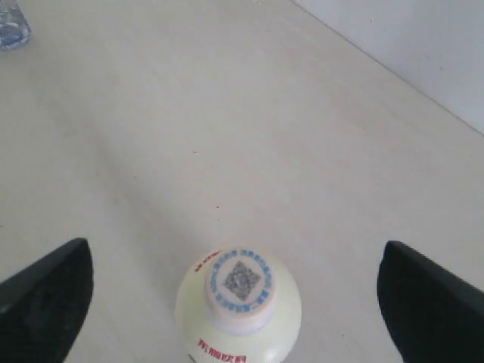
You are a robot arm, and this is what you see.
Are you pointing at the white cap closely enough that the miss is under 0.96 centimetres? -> No.
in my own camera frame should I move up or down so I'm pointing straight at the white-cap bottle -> Down.
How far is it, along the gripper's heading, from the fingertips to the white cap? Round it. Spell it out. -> Two centimetres.
